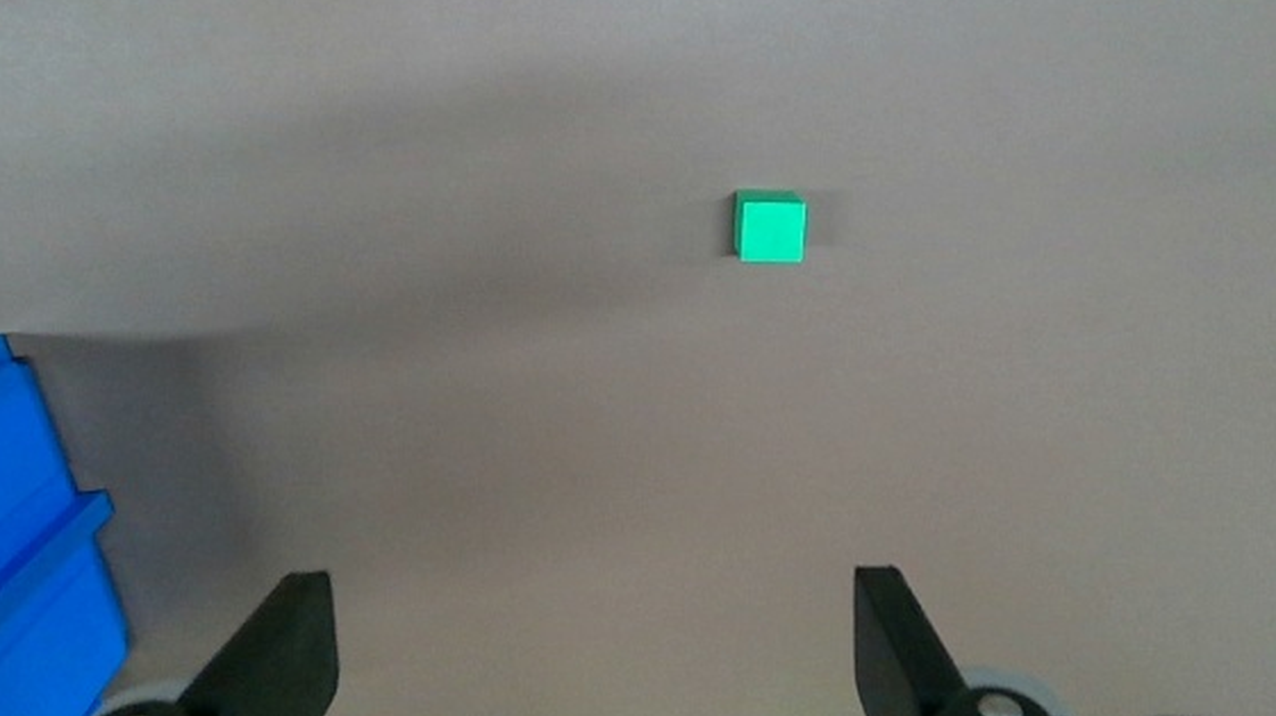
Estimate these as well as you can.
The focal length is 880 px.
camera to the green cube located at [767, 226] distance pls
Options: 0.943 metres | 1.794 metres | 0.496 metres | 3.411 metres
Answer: 0.496 metres
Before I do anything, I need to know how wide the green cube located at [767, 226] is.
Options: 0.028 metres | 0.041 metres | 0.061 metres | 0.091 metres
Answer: 0.041 metres
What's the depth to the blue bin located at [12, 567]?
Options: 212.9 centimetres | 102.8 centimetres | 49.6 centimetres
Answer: 49.6 centimetres
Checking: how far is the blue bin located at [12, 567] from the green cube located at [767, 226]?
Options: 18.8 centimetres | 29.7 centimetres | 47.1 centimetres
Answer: 47.1 centimetres
